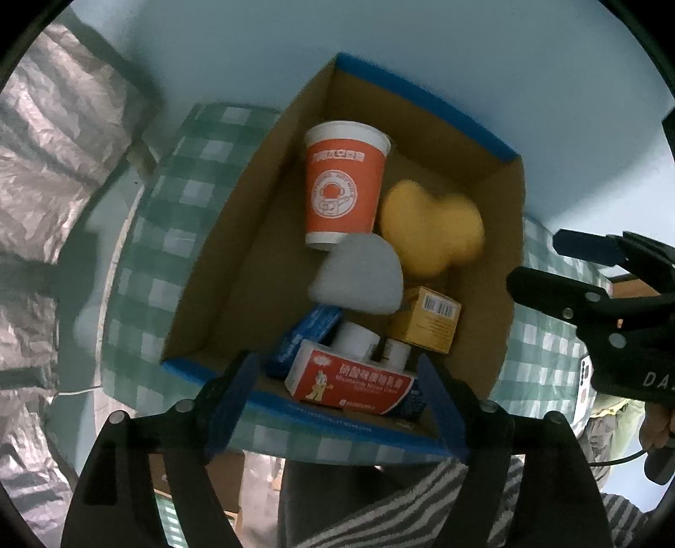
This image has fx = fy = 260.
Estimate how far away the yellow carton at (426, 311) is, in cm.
22.9
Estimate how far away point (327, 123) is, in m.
0.20
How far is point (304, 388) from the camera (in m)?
0.16
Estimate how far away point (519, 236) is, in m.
0.18
